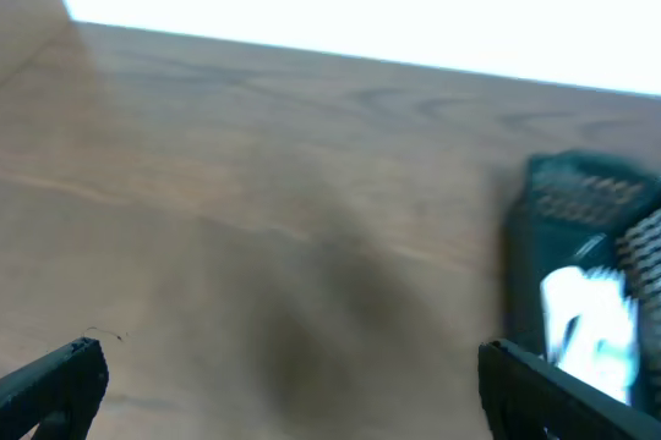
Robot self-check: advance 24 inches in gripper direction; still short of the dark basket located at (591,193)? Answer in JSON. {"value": false}
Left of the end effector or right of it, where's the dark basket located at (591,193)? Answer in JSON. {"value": "right"}
